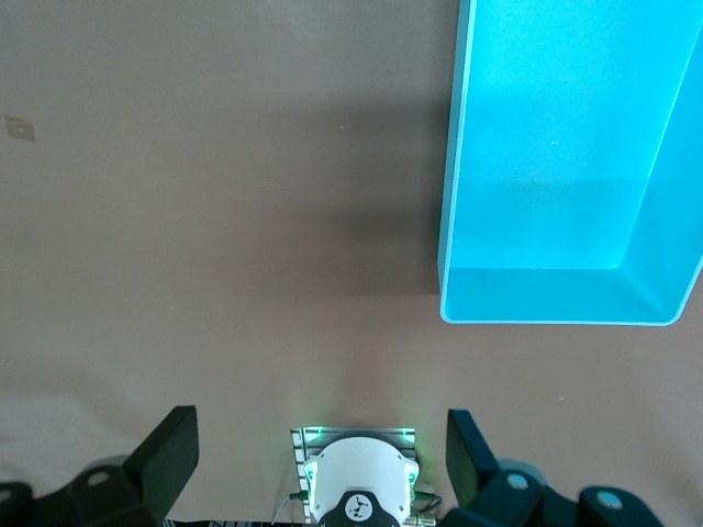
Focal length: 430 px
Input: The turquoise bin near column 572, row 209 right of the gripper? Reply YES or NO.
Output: YES
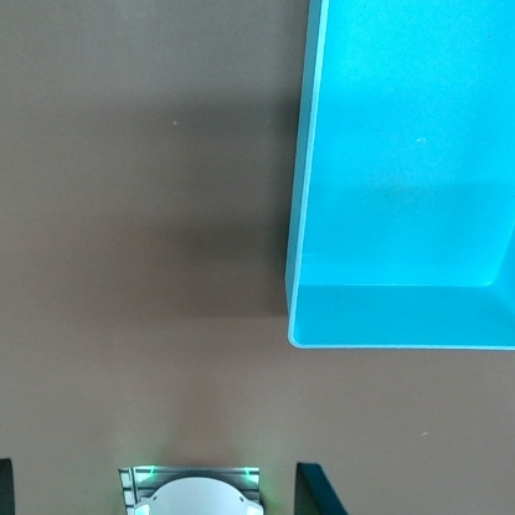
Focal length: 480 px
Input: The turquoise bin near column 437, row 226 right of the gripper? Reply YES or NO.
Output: YES
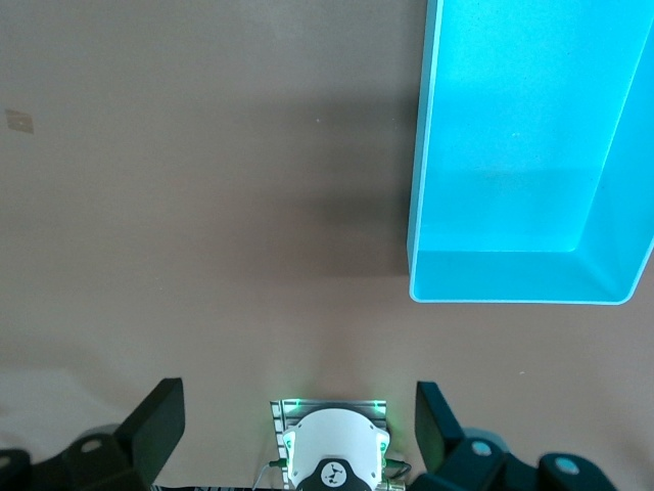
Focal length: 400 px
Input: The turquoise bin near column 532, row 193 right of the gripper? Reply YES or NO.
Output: YES
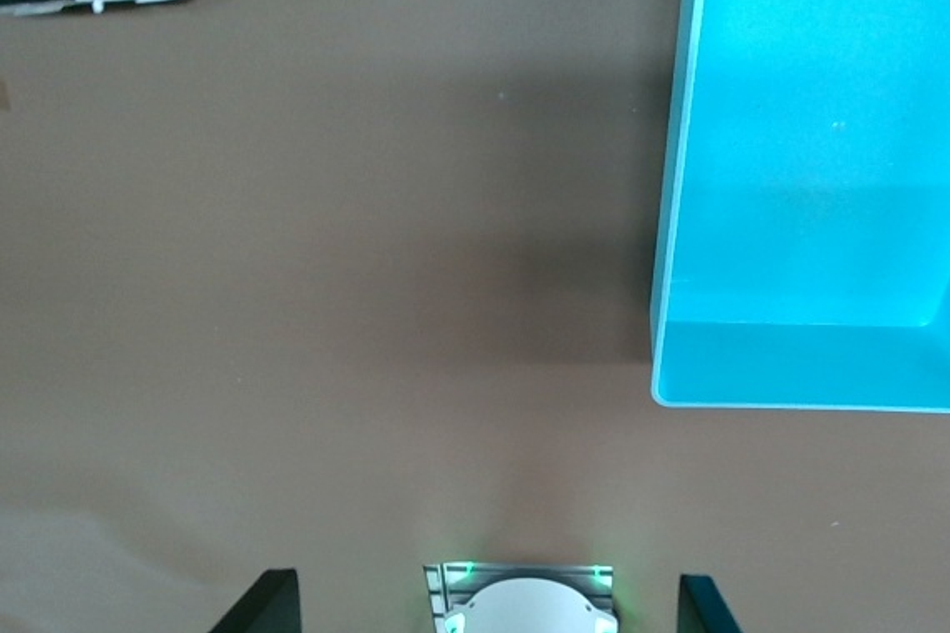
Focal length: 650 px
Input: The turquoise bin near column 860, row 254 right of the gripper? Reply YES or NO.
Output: YES
